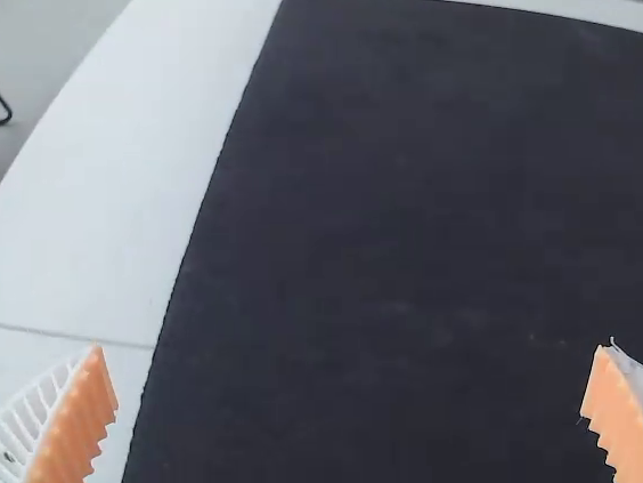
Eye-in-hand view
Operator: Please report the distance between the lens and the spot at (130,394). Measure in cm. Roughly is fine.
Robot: 45
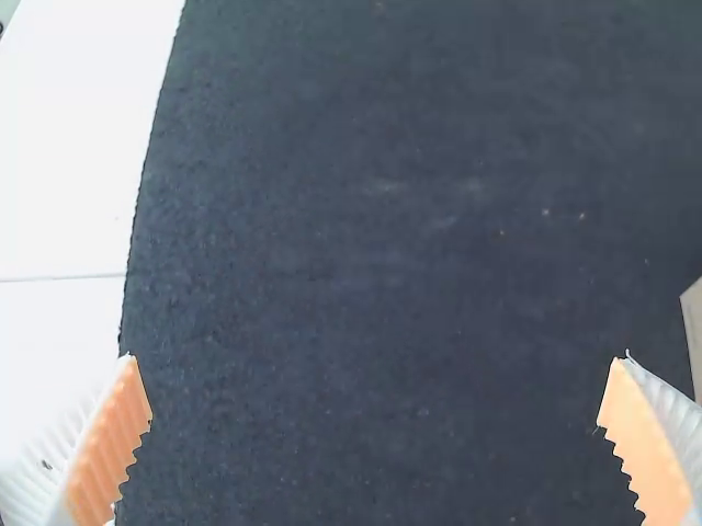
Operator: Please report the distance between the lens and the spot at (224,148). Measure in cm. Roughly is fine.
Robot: 42
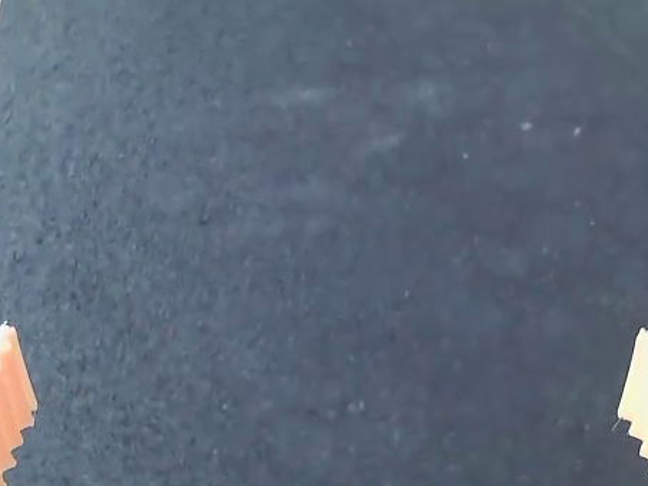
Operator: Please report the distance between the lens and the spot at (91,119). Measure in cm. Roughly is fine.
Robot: 39
